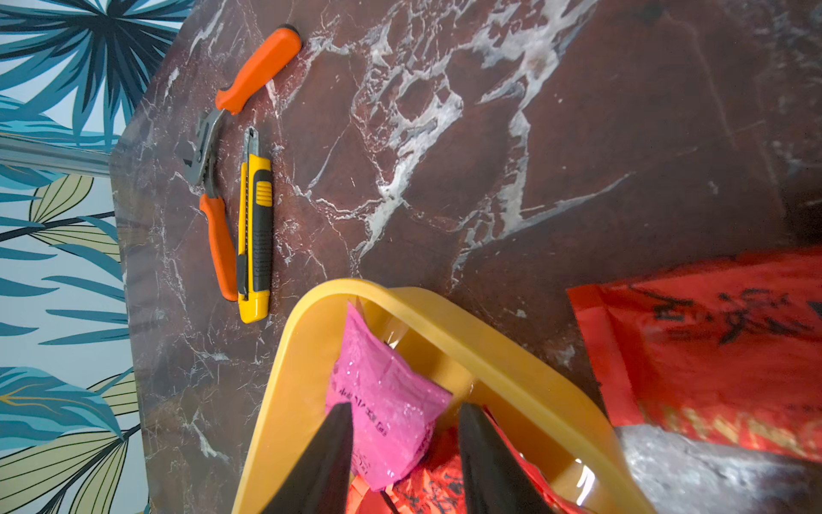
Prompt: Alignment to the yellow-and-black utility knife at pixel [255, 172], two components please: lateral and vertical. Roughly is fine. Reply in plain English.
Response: The lateral and vertical move bringing the gripper in line with the yellow-and-black utility knife is 13 centimeters to the left and 4 centimeters up.

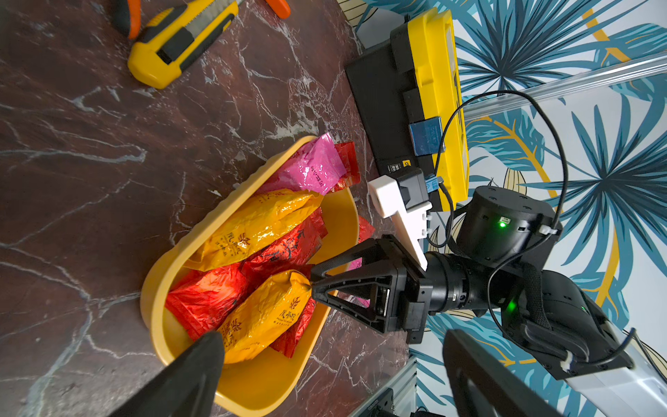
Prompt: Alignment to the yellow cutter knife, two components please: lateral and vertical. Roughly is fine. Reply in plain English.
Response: The lateral and vertical move bringing the gripper in line with the yellow cutter knife is 13 centimeters to the left and 12 centimeters up.

